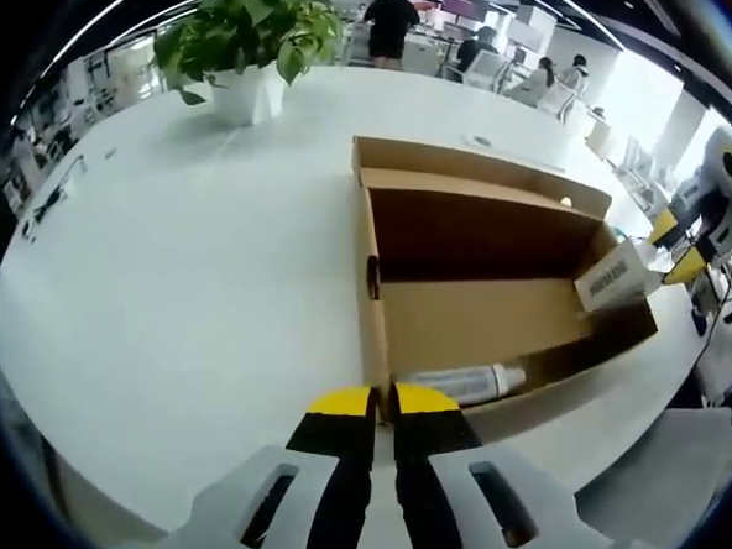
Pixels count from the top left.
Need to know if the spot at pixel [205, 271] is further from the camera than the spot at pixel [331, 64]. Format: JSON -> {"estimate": false}
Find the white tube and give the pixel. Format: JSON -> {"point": [464, 381]}
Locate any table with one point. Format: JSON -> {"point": [165, 296]}
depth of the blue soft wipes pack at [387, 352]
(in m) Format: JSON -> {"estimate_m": null}
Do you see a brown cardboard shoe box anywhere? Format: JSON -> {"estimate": true}
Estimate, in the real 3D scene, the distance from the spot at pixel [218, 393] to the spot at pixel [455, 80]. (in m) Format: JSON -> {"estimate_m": 2.893}
